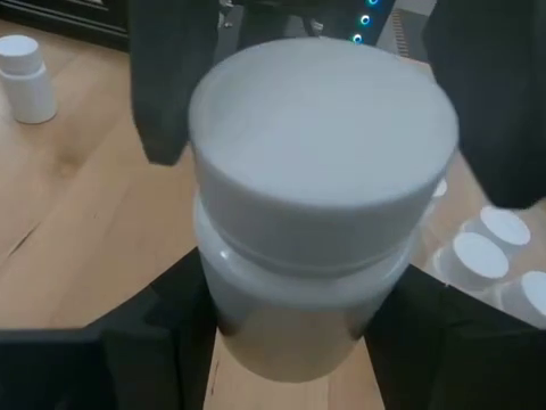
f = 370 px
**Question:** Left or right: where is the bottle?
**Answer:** left

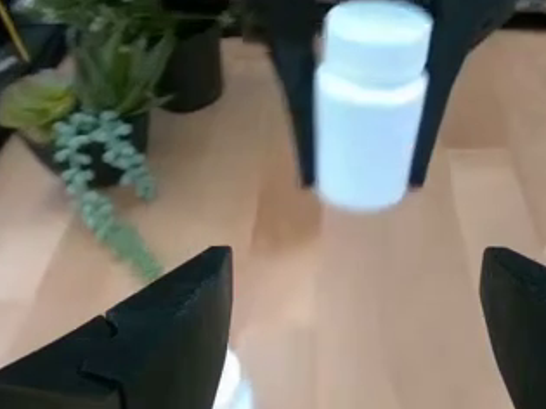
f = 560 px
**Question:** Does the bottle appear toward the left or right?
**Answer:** right

